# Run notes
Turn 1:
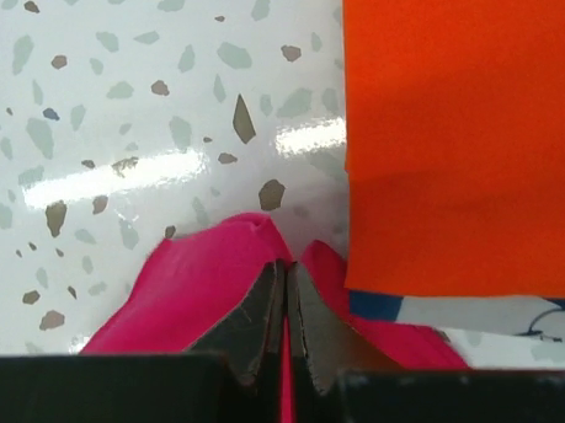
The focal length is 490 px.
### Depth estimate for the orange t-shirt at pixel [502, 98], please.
About 18.9 cm

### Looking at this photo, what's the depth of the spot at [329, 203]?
About 27.2 cm

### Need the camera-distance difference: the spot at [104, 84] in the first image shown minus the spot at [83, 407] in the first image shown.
About 25.5 cm

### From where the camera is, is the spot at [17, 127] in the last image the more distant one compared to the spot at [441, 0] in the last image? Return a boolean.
True

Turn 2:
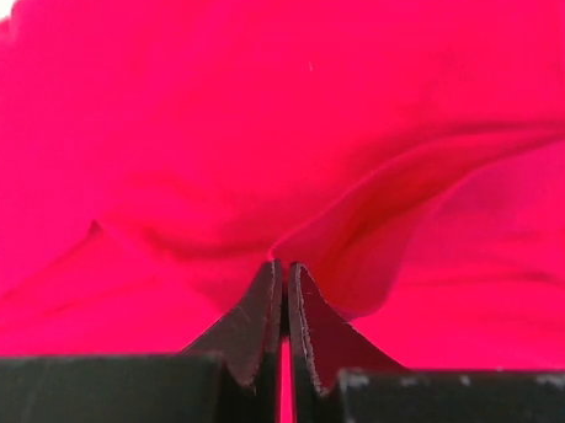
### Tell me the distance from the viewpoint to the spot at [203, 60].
About 18.7 cm

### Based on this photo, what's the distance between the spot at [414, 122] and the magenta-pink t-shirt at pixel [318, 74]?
About 4.2 cm

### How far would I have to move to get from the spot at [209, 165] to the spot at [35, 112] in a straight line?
About 7.5 cm

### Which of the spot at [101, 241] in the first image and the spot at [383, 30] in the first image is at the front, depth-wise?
The spot at [383, 30] in the first image

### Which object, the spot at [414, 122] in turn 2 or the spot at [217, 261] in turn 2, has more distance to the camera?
The spot at [217, 261] in turn 2

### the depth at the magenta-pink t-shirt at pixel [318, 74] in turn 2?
About 18.7 cm

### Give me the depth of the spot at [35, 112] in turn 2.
About 20.0 cm

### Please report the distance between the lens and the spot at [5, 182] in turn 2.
About 21.9 cm

